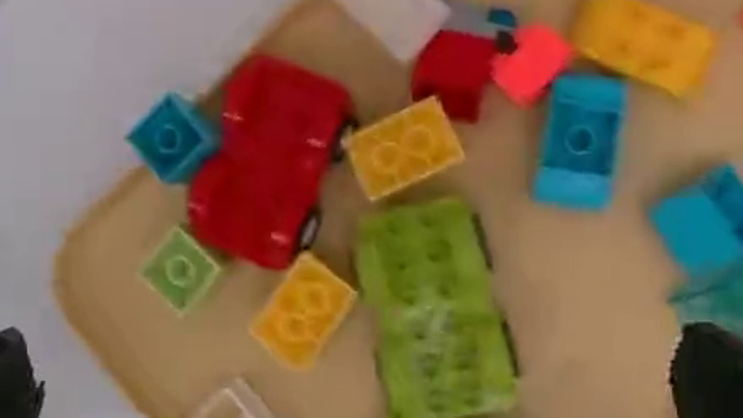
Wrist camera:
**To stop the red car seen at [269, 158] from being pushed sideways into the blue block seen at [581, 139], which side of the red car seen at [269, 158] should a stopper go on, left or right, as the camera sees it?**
right

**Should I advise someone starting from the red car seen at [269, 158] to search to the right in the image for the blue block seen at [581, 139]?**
yes

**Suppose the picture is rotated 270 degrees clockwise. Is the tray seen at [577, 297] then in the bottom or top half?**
top

